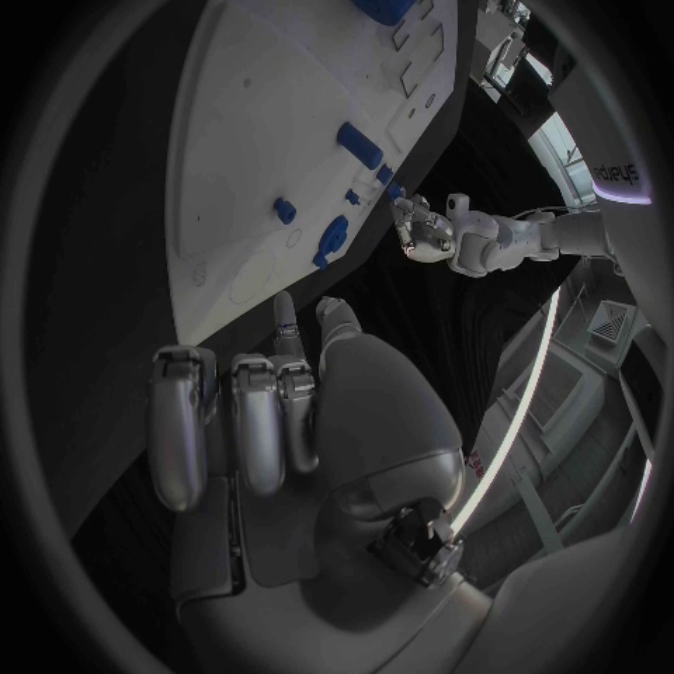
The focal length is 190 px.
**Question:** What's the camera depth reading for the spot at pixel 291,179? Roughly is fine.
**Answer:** 123 millimetres

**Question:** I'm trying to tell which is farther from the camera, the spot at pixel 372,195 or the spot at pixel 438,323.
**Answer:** the spot at pixel 438,323

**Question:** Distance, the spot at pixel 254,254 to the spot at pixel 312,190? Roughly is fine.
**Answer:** 75 millimetres

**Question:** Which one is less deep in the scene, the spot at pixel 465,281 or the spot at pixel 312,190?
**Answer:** the spot at pixel 312,190

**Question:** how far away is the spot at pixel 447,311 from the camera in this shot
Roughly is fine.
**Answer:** 966 millimetres

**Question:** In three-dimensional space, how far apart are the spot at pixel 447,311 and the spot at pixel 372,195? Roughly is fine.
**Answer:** 877 millimetres

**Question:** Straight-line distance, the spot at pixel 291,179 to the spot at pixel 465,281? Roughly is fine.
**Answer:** 1231 millimetres

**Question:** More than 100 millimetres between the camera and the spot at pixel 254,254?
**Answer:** yes

